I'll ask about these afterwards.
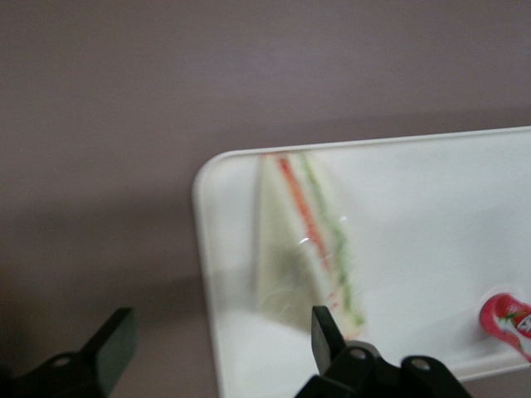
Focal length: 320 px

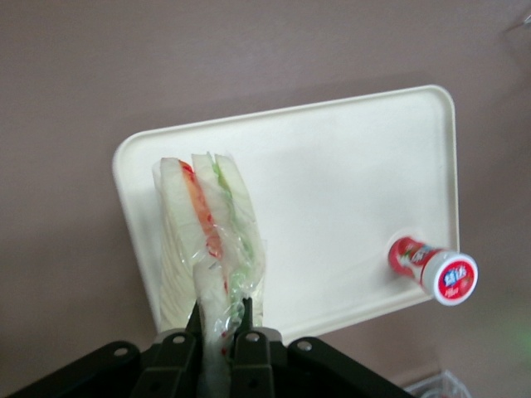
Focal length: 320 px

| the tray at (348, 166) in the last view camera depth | 36.8 centimeters |
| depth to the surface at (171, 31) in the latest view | 30.3 centimeters |
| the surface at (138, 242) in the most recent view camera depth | 33.0 centimeters |
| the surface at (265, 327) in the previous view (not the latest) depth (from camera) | 30.6 centimeters |
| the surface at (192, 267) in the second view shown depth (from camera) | 14.1 centimeters |
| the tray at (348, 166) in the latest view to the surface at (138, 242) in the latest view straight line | 24.2 centimeters |
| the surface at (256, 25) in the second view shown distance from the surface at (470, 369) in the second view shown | 54.8 centimeters |
